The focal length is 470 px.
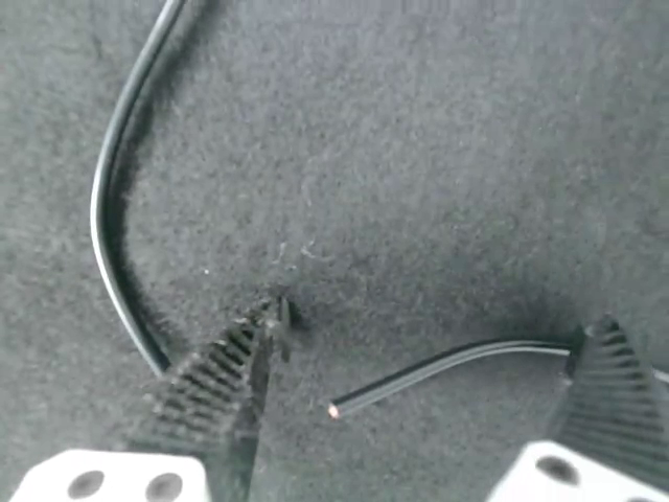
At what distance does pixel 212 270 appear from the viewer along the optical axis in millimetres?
118

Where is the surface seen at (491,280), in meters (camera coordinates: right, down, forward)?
(0.041, 0.009, 0.119)

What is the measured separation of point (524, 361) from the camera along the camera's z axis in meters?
0.125

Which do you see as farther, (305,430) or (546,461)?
(305,430)

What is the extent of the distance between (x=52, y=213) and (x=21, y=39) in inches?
1.54

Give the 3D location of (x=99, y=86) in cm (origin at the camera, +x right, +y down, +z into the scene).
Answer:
(-5.1, -3.5, 10.7)

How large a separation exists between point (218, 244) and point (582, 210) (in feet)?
0.290

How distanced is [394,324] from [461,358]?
0.79 inches

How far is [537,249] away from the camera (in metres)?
0.117

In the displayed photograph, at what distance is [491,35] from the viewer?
104mm

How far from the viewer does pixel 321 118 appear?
0.109m

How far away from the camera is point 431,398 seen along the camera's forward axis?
12.9 cm

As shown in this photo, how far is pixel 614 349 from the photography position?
0.316 ft

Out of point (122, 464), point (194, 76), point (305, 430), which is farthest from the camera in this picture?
point (305, 430)

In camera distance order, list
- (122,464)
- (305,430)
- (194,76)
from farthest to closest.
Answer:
(305,430) > (194,76) > (122,464)

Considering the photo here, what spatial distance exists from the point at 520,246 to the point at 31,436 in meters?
0.141

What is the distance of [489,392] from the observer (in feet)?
0.420

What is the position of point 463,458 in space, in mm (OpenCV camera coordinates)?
(38, 60, 134)

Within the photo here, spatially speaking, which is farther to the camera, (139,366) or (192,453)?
(139,366)

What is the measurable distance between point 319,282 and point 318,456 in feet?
0.169

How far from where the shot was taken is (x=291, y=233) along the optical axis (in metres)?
0.116

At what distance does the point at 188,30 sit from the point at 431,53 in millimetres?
53
